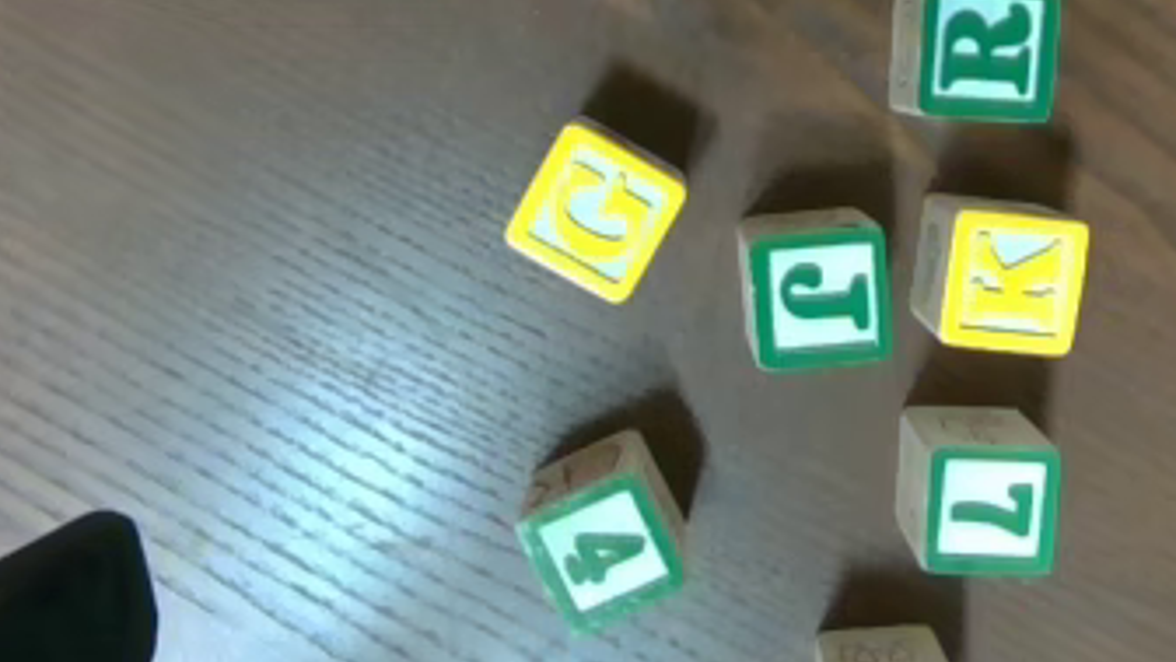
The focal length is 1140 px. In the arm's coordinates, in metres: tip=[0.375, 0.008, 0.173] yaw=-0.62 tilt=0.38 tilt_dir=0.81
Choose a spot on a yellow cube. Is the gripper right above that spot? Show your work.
Yellow cube: pixel (600, 208)
Going straight down, the gripper lands at: (645, 279)
Gap right in the picture ≈ -0.010 m
Gap up in the picture ≈ 0.015 m
Picture right, in the arm's axes = (cos(yaw), sin(yaw)) = (cos(-0.62), sin(-0.62)) = (0.814, -0.581)
Picture up, in the arm's axes = (-sin(yaw), cos(yaw)) = (0.581, 0.814)
Move = gap right × picture right + gap up × picture up = -0.010 × (0.814, -0.581) + 0.015 × (0.581, 0.814) = (0.001, 0.018) m
New position = tip + move = (0.375, 0.008) + (0.001, 0.018) = (0.376, 0.026) m
Length of the move = √(0.001² + 0.018²) = 0.018 m
Lined up (within 0.02 m)? 0.018 < 0.02, so yes
